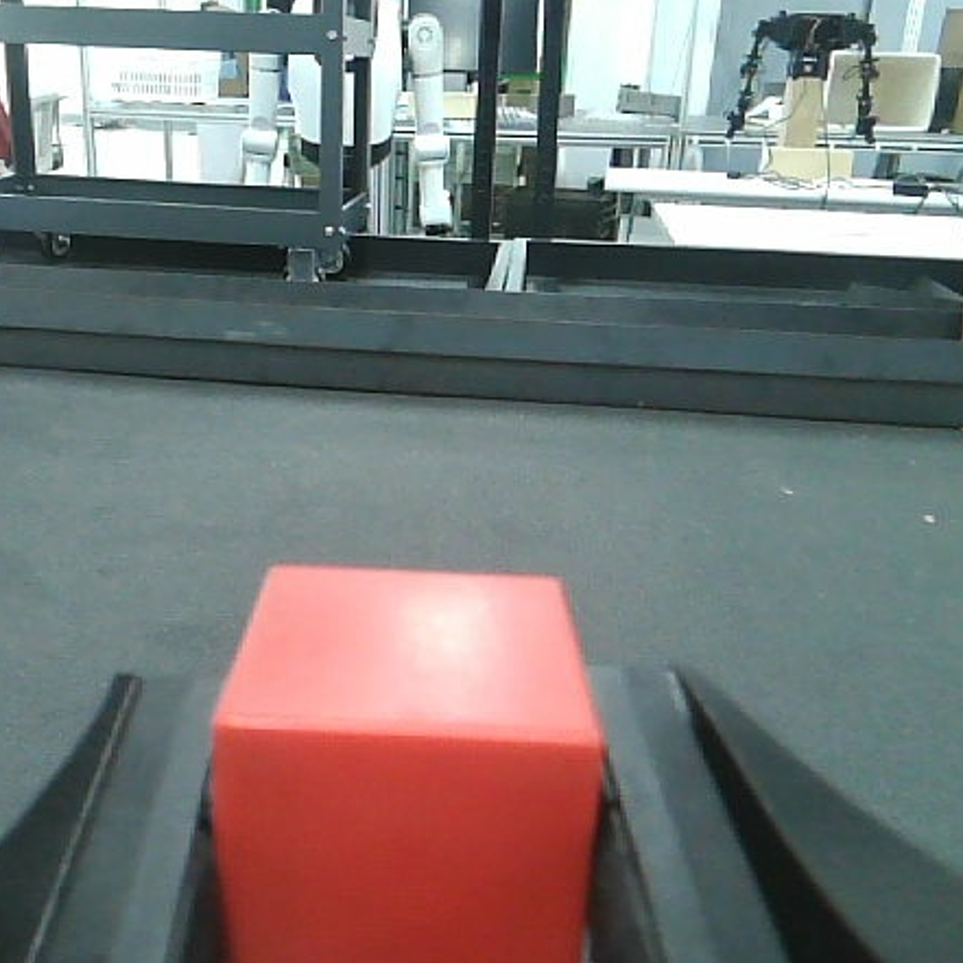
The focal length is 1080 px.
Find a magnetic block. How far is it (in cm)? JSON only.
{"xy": [411, 791], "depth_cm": 8.7}
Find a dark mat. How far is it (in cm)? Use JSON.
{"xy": [22, 553], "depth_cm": 67.9}
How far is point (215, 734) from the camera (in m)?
0.088
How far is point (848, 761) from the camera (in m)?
0.504
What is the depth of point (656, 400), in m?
0.959
